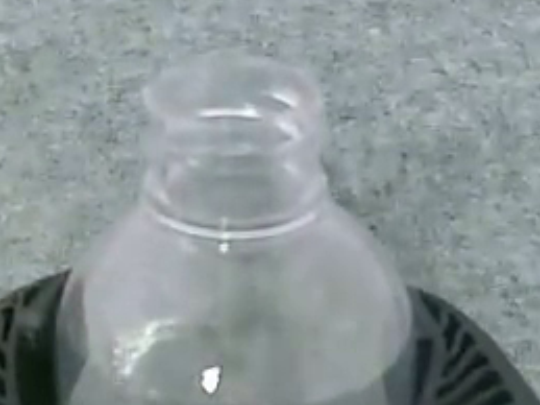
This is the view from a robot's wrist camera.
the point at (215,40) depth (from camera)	28 centimeters.
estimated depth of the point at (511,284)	25 centimeters.
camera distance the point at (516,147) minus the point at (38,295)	14 centimeters.
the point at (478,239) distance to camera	26 centimeters.
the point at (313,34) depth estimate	28 centimeters.
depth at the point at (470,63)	28 centimeters.
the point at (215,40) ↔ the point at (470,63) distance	8 centimeters.
